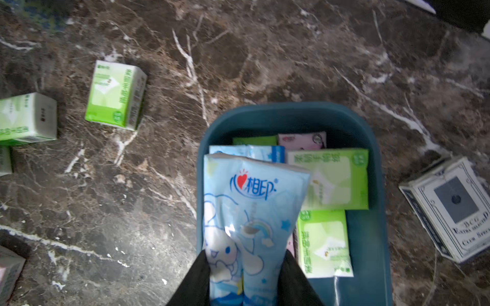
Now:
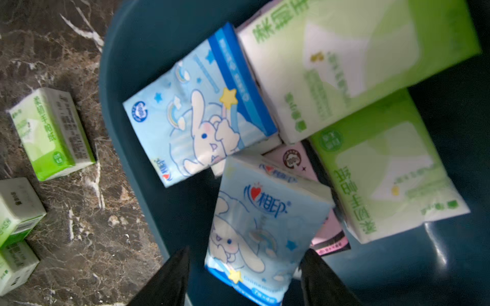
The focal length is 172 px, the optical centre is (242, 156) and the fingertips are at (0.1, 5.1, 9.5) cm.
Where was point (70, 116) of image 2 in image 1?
[139, 92]
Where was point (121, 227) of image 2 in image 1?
[123, 187]
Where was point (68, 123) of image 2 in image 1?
[136, 96]
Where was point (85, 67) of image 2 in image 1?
[169, 69]
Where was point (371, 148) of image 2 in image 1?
[322, 227]
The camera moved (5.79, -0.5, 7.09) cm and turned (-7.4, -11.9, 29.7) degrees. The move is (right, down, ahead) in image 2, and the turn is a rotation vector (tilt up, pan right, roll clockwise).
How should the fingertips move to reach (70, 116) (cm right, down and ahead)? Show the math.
Match in image 1: (139, 92)
Lens distortion: small
Corrected for the turn = (139, 92) rotated by (7.4, 11.9, -29.7) degrees = (158, 123)
Disparity in x = 158 - 70 = 88 px
Pixels from centre = 158 - 242 = -84 px
Depth = (focal length · move right - pixels from centre · move ahead) / disparity = (172 · 5.79 - (-84) · 7.09) / 88 = (995.88 - (-595.56)) / 88 = 1591.44 / 88 = 18.1 cm
Right of the camera ≈ -18.2 cm
Down from the camera ≈ -3.9 cm
Offset = (right, down, depth) - fingertips = (-18.2, -3.9, 18.1) - (0.1, 5.1, 9.5) = (-18.3, -9.0, 8.6) cm
Would closing now pinch that exact spot? no
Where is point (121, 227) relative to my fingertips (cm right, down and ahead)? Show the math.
Match in image 1: (123, 187)
Lens distortion: small
Corrected for the turn = (123, 187) rotated by (7.4, 11.9, -29.7) degrees = (192, 203)
Disparity in x = 192 - 121 = 71 px
Pixels from centre = 192 - 242 = -50 px
Depth = (focal length · move right - pixels from centre · move ahead) / disparity = (172 · 5.79 - (-50) · 7.09) / 71 = (995.88 - (-354.5)) / 71 = 1350.38 / 71 = 19.0 cm
Right of the camera ≈ -13.4 cm
Down from the camera ≈ 7.3 cm
Offset = (right, down, depth) - fingertips = (-13.4, 7.3, 19.0) - (0.1, 5.1, 9.5) = (-13.5, 2.2, 9.5) cm
Would closing now pinch that exact spot? no
